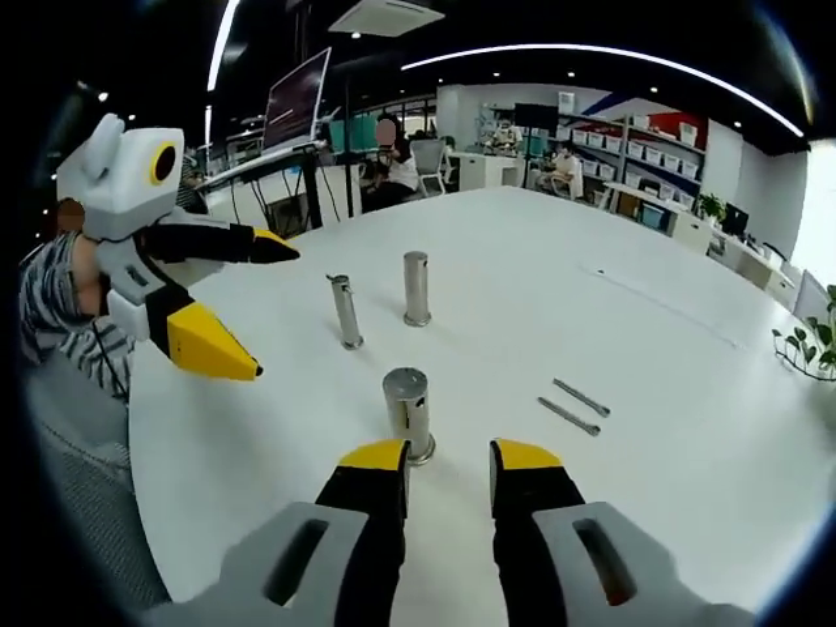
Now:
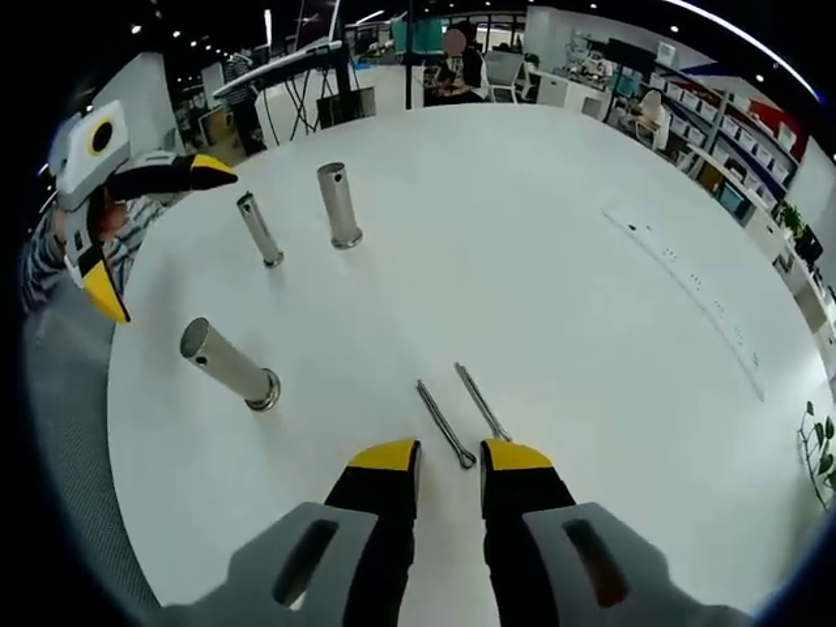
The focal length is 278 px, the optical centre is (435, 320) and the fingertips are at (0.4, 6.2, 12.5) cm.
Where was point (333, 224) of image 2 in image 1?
[411, 305]
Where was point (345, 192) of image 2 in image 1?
[424, 277]
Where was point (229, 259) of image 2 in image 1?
[304, 343]
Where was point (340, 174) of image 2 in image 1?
[426, 261]
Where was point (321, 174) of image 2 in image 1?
[408, 260]
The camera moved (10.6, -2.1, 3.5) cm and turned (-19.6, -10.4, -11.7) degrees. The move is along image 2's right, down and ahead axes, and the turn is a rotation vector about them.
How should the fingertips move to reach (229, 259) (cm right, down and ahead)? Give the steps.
In image 1: (304, 343)
Lens distortion: too large to triangulate
Depth by eye ≈ 20.0 cm
Right of the camera ≈ -19.0 cm
Down from the camera ≈ -5.6 cm
Offset = (right, down, depth) − fingertips = (-19.0, -5.6, 20.0) − (0.4, 6.2, 12.5) = (-19.4, -11.8, 7.5) cm
Would closing now pinch that exact spot? no
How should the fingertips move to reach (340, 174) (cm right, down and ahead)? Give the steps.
In image 1: (426, 261)
Lens distortion: too large to triangulate
Depth by eye ≈ 15.3 cm
Right of the camera ≈ -6.1 cm
Down from the camera ≈ -9.3 cm
Offset = (right, down, depth) − fingertips = (-6.1, -9.3, 15.3) − (0.4, 6.2, 12.5) = (-6.5, -15.5, 2.8) cm
Would closing now pinch that exact spot? no
